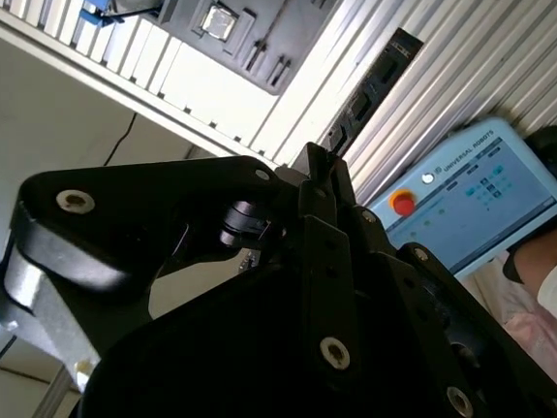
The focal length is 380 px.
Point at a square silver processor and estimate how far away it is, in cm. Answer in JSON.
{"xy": [218, 24], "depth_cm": 45.7}
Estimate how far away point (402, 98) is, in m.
0.520
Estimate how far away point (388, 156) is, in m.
0.563
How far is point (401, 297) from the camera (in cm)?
8.4
